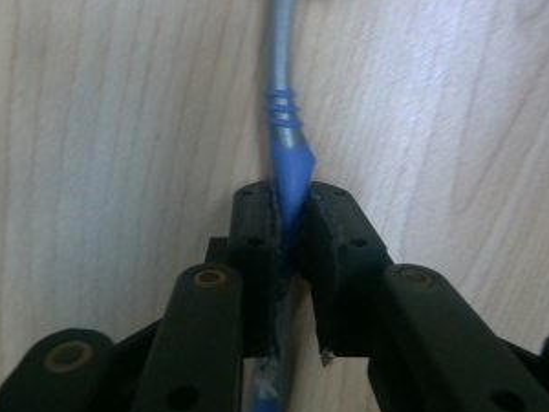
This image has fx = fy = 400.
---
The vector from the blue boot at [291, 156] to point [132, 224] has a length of 5 cm.
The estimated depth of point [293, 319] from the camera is 10 cm.
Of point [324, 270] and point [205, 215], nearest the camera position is point [324, 270].
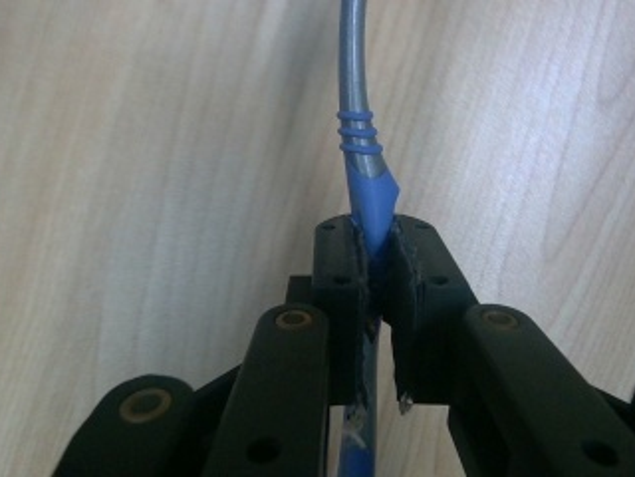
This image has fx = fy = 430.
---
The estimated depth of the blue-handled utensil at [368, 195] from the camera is 10 cm.
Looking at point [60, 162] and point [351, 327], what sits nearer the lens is point [351, 327].
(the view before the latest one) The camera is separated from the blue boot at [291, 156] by 9 cm.
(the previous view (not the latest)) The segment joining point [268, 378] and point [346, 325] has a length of 3 cm.
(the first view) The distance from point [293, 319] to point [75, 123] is 8 cm.
